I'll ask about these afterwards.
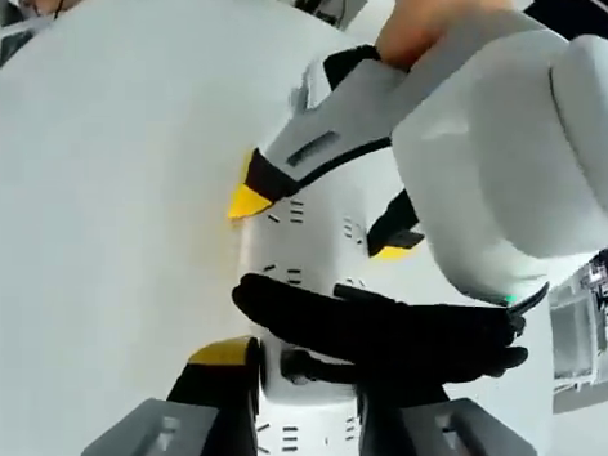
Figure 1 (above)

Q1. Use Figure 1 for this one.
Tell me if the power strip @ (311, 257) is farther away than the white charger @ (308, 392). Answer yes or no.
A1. Yes

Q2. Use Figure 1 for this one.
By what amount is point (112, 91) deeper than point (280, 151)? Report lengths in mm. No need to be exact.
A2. Roughly 52 millimeters farther from the camera.

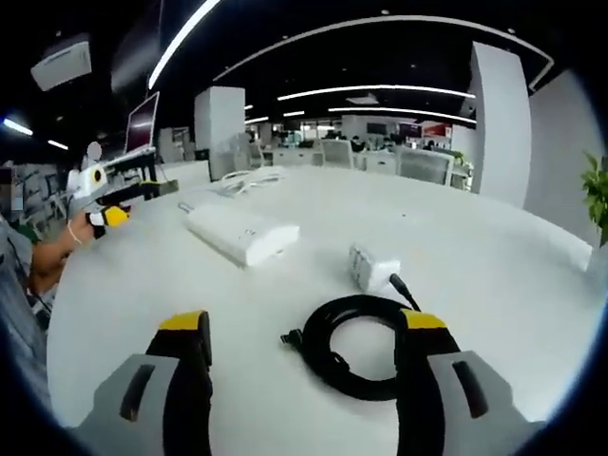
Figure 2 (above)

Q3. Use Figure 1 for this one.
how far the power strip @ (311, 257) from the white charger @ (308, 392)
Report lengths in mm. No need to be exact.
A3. About 84 millimeters.

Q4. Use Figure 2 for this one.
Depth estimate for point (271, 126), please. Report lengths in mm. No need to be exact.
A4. Roughly 4807 millimeters.

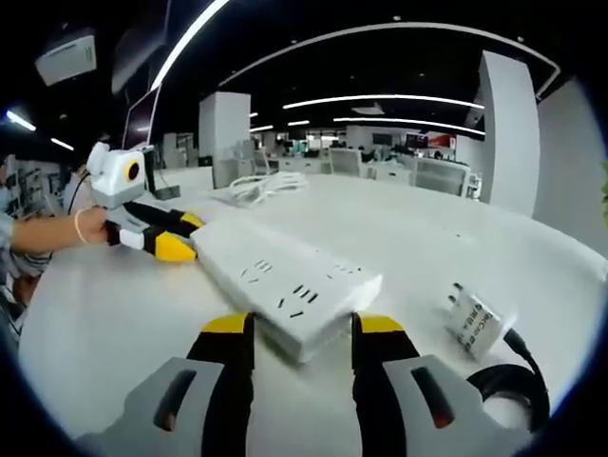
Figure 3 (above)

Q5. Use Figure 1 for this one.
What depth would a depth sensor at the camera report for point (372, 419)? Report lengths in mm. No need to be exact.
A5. Depth: 61 millimeters.

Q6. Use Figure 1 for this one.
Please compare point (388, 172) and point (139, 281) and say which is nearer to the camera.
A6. Point (139, 281), by the look of it.

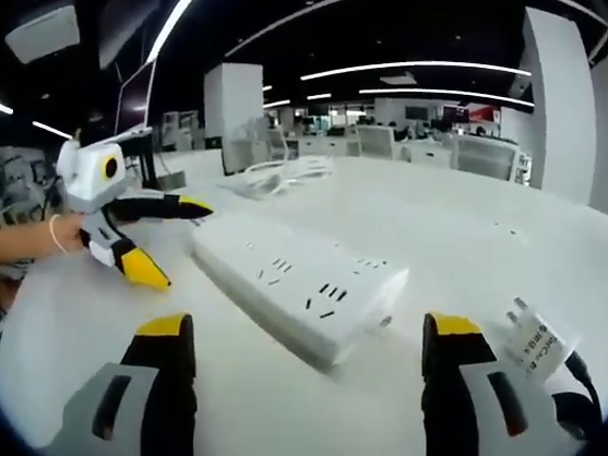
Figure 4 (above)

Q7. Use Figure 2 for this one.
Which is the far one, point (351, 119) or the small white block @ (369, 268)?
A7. point (351, 119)

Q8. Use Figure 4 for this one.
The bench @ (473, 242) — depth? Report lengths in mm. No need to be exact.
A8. Depth: 254 millimeters.

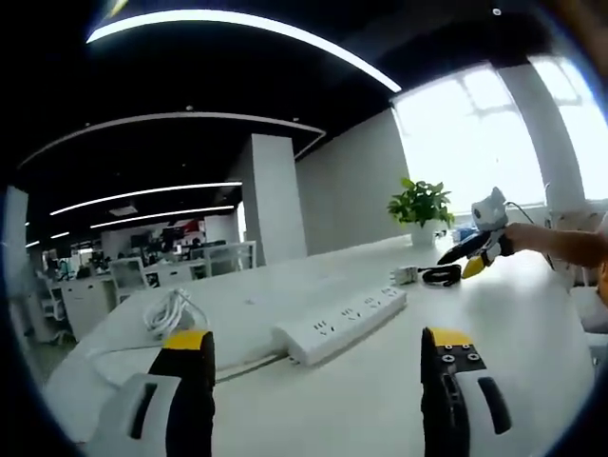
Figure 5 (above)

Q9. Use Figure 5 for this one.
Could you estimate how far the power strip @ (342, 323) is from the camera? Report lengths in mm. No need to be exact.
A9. The depth is 224 millimeters.

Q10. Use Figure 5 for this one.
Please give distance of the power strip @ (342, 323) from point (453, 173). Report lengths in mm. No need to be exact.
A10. It comes to 2259 millimeters.

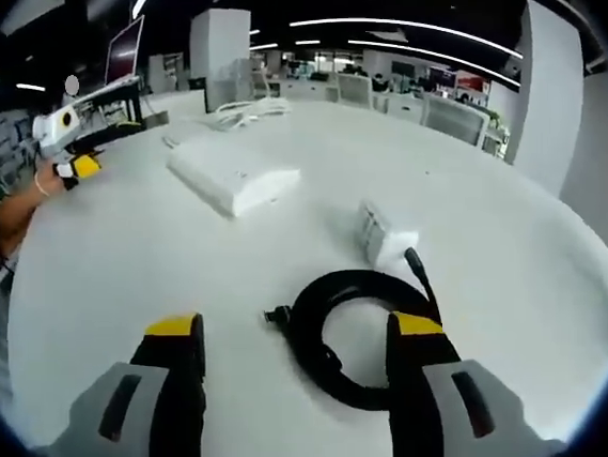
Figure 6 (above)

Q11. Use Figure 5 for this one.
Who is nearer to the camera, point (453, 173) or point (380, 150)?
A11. Point (453, 173) is nearer the lens.

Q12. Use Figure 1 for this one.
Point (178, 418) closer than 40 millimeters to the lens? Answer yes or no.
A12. No

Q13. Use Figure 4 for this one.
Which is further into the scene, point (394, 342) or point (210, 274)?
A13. I think point (210, 274).

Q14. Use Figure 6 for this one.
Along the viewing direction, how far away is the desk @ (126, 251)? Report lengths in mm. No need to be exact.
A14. Approximately 168 millimeters.

